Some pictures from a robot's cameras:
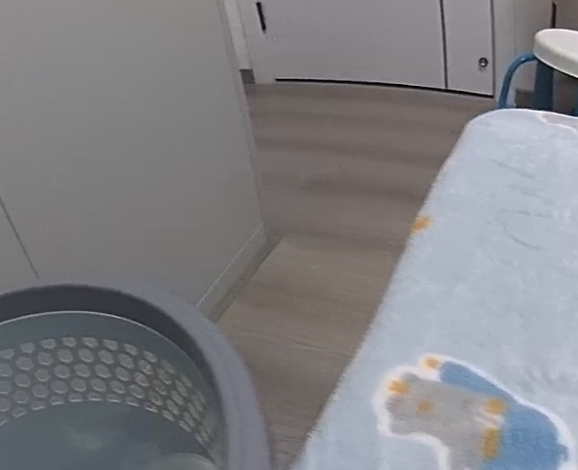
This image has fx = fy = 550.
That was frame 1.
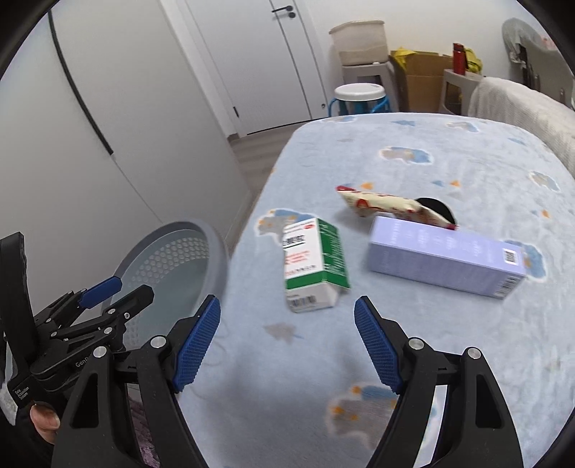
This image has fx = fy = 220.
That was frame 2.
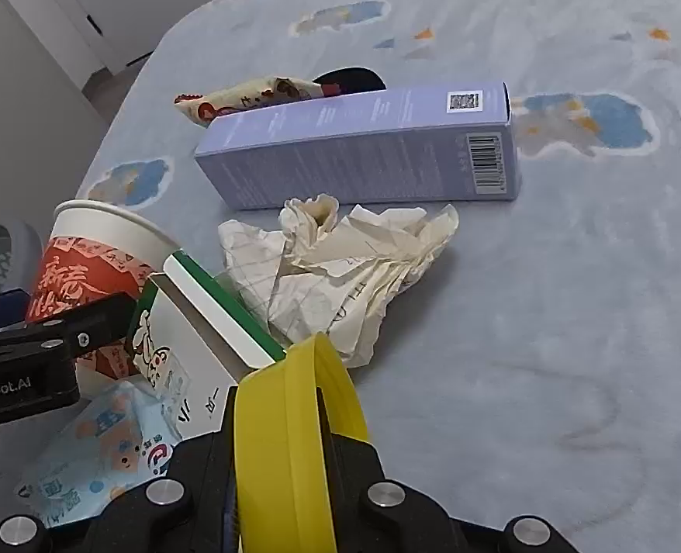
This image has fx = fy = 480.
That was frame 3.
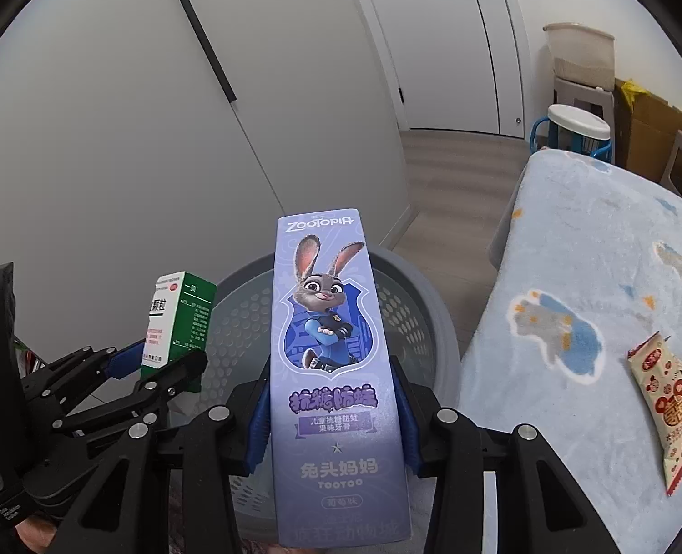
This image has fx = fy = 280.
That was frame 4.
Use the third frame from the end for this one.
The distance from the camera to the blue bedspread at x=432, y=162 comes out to 0.275 metres.
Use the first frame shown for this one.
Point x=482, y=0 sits 1.506 metres from the camera.
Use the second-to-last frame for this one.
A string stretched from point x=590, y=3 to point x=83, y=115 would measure 1.040 metres.
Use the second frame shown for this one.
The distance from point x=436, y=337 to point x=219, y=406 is 0.199 metres.
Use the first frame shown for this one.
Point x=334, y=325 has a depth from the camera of 0.923 metres.
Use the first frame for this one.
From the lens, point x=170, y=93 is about 0.772 metres away.
